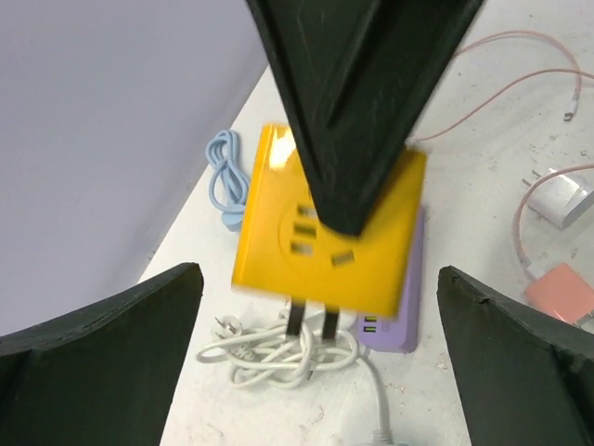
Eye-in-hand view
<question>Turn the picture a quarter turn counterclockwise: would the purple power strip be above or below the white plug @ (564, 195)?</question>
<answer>below</answer>
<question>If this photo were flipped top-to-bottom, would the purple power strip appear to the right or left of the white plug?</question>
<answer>left</answer>
